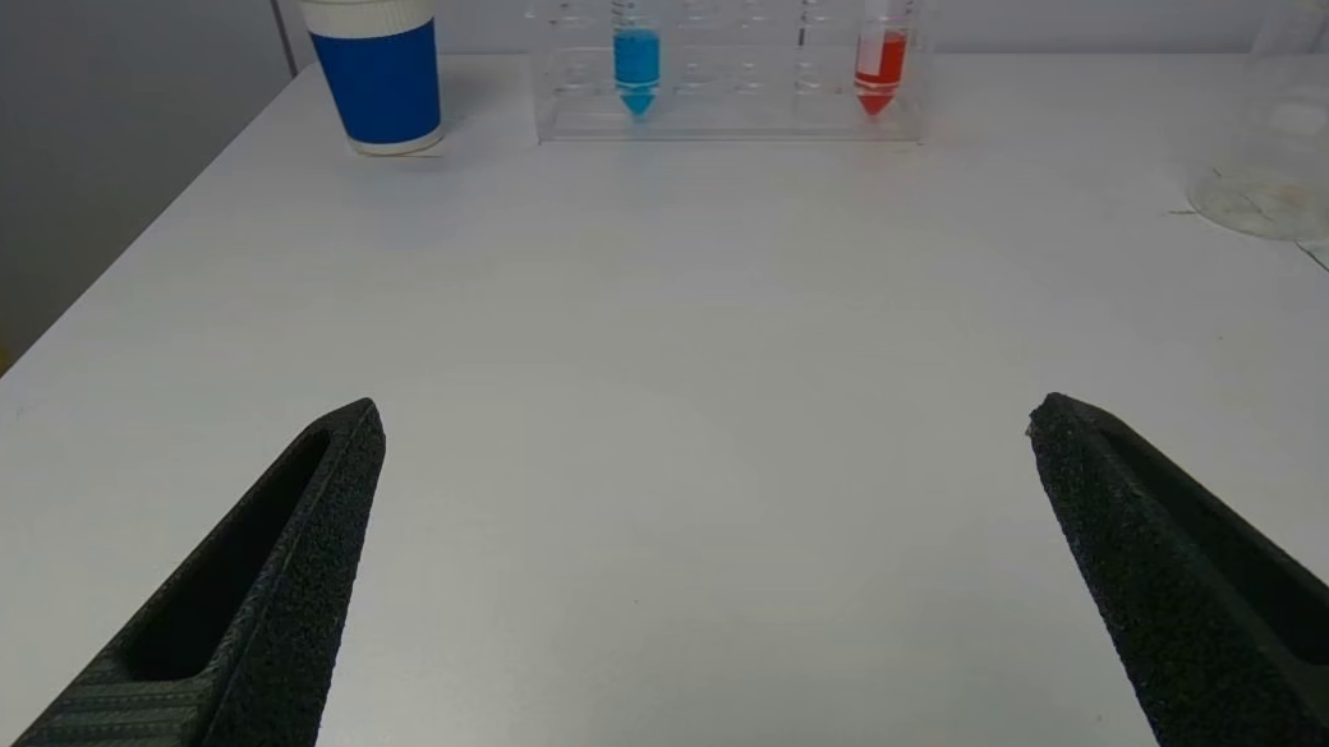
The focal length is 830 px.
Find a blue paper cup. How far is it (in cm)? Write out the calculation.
Pixel: (390, 73)
Opposite edges: (326, 75), (436, 66)
Span in the image = sqrt((436 - 326)**2 + (75 - 66)**2) = 110 px
Real span ~ 6.3 cm
Distance from the camera = focal length * real span / span in the image = 830 * 6.3 / 110 = 47.5 cm
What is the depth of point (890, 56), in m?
0.50
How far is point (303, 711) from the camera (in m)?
0.09
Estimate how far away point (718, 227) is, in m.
0.44
